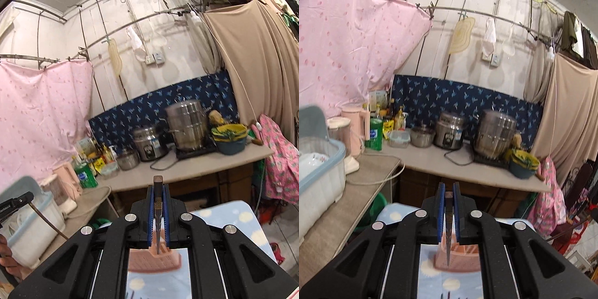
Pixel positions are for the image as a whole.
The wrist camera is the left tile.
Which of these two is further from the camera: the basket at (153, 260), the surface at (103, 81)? I think the surface at (103, 81).
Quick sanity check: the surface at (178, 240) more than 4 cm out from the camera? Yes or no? yes
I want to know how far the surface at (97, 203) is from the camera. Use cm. About 70.2 cm.
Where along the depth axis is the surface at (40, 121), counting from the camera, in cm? It's 81.0 cm away.
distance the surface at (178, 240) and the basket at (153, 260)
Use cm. Around 33.7 cm.
